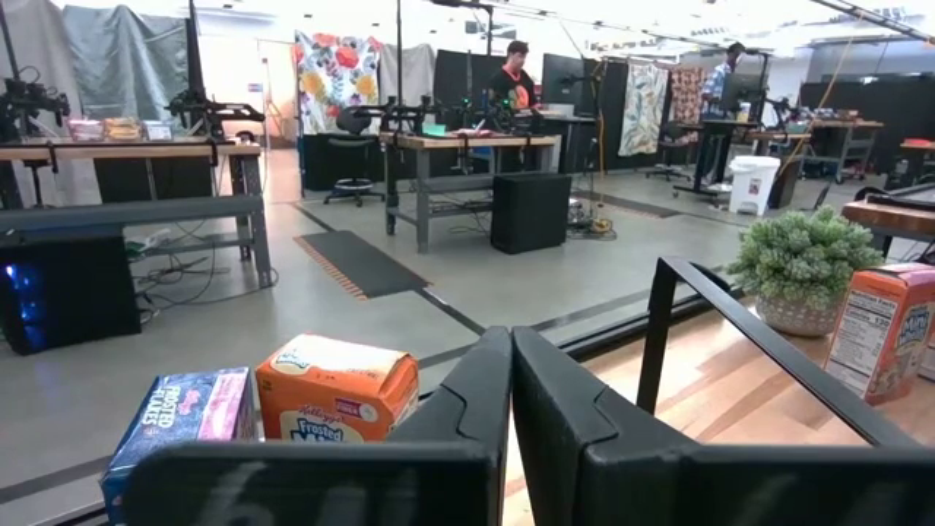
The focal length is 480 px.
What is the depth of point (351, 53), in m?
4.58
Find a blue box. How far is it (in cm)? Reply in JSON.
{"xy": [174, 424], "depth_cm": 19.2}
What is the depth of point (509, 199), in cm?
367.1
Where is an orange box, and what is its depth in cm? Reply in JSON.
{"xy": [336, 393], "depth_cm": 22.6}
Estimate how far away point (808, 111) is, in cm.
526.3
